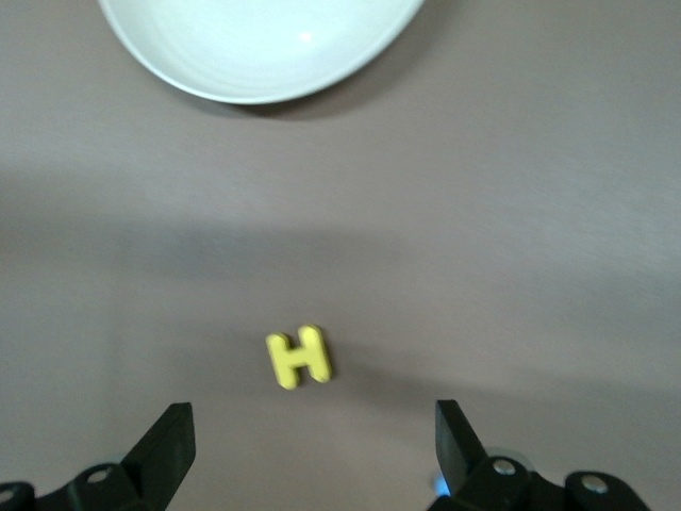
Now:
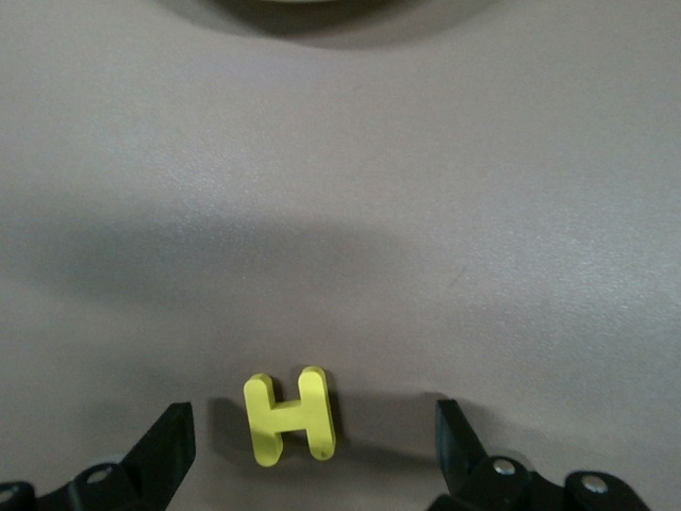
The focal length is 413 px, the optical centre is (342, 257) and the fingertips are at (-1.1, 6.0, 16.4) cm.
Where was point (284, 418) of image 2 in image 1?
[295, 359]
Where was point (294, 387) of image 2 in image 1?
[301, 338]
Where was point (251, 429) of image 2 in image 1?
[274, 366]
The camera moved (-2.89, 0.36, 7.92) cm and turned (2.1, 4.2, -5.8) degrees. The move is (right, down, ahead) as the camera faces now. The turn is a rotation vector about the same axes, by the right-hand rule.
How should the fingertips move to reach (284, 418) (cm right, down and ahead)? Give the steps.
Same point in image 1: (295, 359)
Lens distortion: small
Corrected for the turn = (295, 359) rotated by (-2.1, -4.2, 5.8) degrees = (252, 370)
Disparity in y = 370 - 418 = -48 px
Pixels from centre = 370 - 257 = 113 px
Depth = (focal length * move down - pixels from centre * move ahead) / disparity = (413 * 0.36 - 113 * 7.92) / (-48) = (148.68 - 894.96) / (-48) = -746.28 / (-48) = 15.5 cm
Right of the camera = (x - centre x) * depth / focal length = (284 - 342) * 15.5 / 413 = -2.2 cm
Down from the camera = (y - centre y) * depth / focal length = (418 - 257) * 15.5 / 413 = 6.0 cm
Offset = (right, down, depth) - fingertips = (-2.2, 6.0, 15.5) - (-1.1, 6.0, 16.4) = (-1.1, 0.0, -0.9) cm
Between the fingers? yes
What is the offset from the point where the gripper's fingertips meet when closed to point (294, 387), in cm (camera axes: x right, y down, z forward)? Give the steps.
Same point in image 1: (301, 338)
Lens distortion: small
Corrected for the turn = (301, 338) rotated by (-2.1, -4.2, 5.8) degrees = (261, 349)
Disparity in y = 349 - 387 = -38 px
Pixels from centre = 349 - 257 = 92 px
Depth = (focal length * move down - pixels from centre * move ahead) / disparity = (413 * 0.36 - 92 * 7.92) / (-38) = (148.68 - 728.64) / (-38) = -579.96 / (-38) = 15.3 cm
Right of the camera = (x - centre x) * depth / focal length = (294 - 342) * 15.3 / 413 = -1.8 cm
Down from the camera = (y - centre y) * depth / focal length = (387 - 257) * 15.3 / 413 = 4.8 cm
Offset = (right, down, depth) - fingertips = (-1.8, 4.8, 15.3) - (-1.1, 6.0, 16.4) = (-0.7, -1.2, -1.1) cm
Between the fingers? maybe
